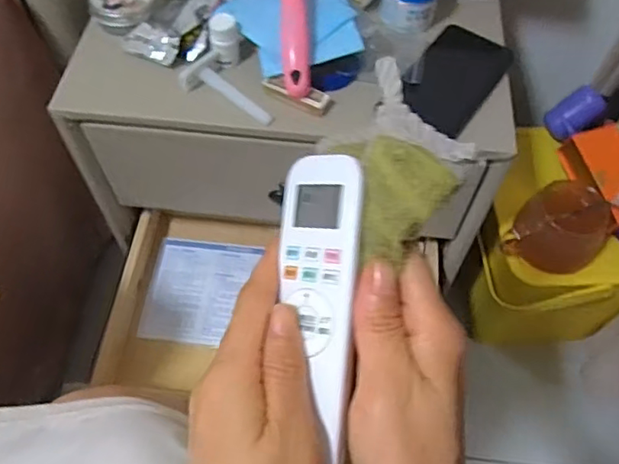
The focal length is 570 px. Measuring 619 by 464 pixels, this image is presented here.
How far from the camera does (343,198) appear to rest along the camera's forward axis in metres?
0.248

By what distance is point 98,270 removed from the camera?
933 millimetres

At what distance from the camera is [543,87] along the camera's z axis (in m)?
0.897

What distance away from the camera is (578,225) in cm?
66.2

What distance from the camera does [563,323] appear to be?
2.579 feet

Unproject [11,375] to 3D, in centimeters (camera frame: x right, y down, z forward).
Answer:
(-38.5, 18.6, 75.4)

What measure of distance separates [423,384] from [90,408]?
0.263 metres

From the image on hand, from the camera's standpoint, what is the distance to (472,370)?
875mm

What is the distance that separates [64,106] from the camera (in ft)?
1.815

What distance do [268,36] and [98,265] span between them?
536mm

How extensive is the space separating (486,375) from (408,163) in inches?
28.22

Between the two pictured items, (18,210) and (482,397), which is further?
(482,397)

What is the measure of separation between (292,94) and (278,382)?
0.350 metres

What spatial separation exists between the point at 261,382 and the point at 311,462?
0.037m

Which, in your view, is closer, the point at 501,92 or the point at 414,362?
the point at 414,362

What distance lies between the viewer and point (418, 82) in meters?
0.550

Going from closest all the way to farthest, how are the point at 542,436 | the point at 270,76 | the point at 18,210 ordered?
1. the point at 270,76
2. the point at 18,210
3. the point at 542,436

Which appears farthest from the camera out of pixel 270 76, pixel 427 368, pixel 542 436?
pixel 542 436

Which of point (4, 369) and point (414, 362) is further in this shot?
point (4, 369)

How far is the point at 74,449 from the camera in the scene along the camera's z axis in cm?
36.8

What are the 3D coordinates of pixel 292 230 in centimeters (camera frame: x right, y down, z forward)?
(-0.8, -0.1, 26.2)

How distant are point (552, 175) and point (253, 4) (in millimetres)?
431

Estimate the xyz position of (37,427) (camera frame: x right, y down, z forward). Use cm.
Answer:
(-17.3, 12.4, 37.1)
